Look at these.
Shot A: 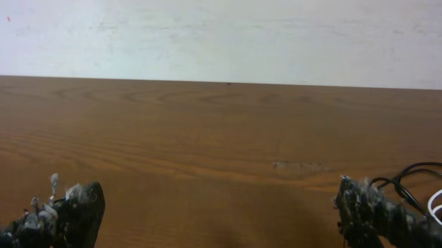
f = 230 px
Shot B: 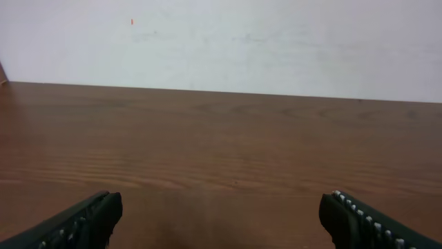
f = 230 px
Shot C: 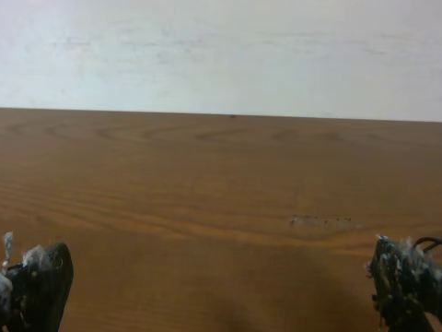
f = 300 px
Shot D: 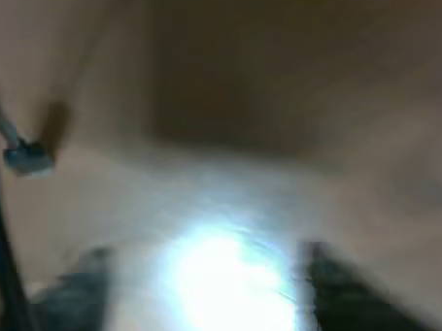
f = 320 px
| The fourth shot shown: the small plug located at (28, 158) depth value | 0.152 m |
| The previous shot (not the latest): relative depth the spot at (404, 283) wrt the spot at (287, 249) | -0.236 m |
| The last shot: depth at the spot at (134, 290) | 0.164 m |
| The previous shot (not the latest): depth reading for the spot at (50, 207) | 0.383 m |
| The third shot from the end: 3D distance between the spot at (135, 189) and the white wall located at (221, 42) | 0.401 m |
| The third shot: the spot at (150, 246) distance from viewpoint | 0.323 m |
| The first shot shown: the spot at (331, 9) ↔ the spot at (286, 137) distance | 0.312 m |
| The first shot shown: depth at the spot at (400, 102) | 0.504 m |
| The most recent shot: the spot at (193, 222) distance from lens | 0.157 m |
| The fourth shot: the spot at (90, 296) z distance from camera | 0.081 m |
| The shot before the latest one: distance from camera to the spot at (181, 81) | 0.602 m |
